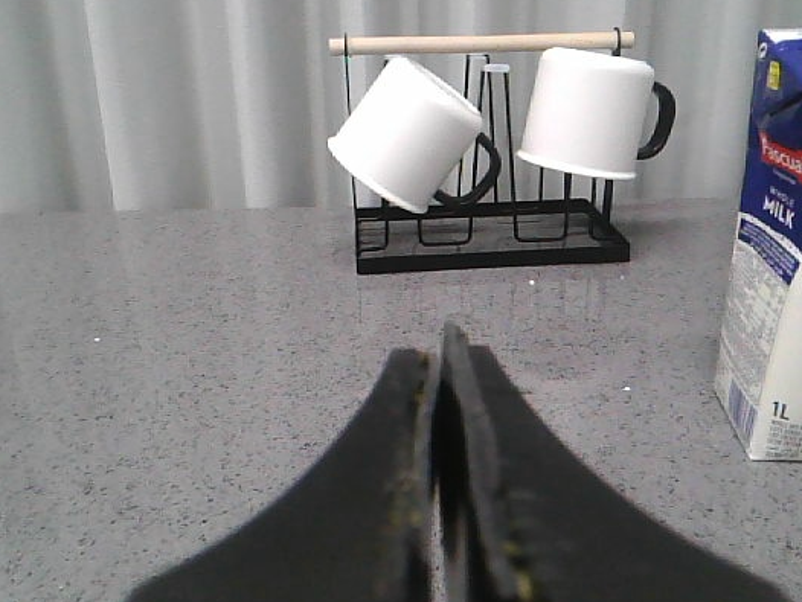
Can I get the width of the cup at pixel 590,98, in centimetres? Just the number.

8.7

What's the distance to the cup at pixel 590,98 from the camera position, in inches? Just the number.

21.4

